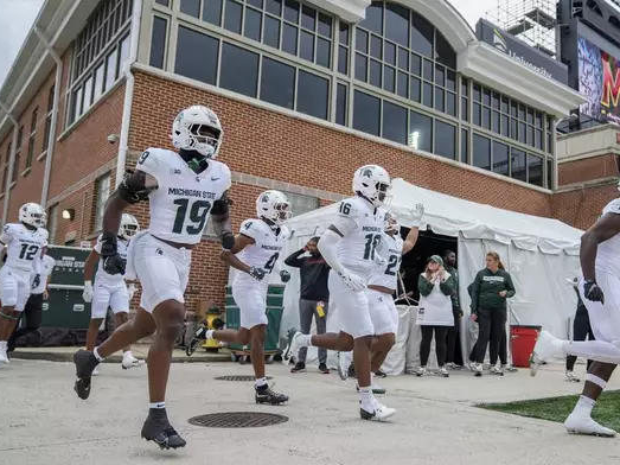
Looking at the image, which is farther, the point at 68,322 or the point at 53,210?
the point at 53,210

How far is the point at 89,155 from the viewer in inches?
547

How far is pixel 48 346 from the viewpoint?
1048cm

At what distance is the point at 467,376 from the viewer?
8566 mm

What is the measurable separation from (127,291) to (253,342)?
325cm

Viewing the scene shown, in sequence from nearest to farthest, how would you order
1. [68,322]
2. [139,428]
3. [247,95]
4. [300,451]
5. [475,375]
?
[300,451], [139,428], [475,375], [68,322], [247,95]

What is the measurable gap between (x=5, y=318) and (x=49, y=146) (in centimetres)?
1055

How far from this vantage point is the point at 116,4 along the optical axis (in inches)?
555

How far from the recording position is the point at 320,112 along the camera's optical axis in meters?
14.9

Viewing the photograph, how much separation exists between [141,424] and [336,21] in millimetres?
13245

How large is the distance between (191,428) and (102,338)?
711cm

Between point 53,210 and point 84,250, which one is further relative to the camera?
point 53,210

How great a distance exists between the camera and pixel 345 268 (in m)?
5.03

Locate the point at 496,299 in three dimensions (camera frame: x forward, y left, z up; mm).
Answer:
(8961, -2940, -1058)

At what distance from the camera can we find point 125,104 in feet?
38.8

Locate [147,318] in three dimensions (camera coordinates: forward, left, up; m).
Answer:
(4.02, 1.11, -0.59)

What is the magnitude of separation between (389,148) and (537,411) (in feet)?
36.9

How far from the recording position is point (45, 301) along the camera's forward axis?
10.8m

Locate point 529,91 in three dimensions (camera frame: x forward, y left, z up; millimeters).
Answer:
(19806, -7677, 4917)

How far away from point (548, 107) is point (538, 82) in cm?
125

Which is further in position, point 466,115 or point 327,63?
point 466,115

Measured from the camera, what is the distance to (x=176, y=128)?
12.8 feet

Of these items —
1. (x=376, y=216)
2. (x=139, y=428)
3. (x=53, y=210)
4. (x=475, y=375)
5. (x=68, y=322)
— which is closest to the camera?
(x=139, y=428)
